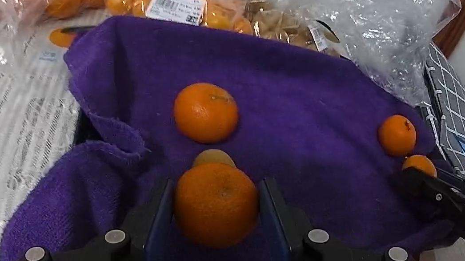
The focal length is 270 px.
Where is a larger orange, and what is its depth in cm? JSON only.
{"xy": [205, 111], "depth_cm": 16.5}
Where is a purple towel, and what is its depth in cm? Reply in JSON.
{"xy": [287, 82], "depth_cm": 26.5}
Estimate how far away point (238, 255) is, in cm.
13.3
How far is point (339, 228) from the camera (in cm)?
16.2
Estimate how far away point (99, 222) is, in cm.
10.6
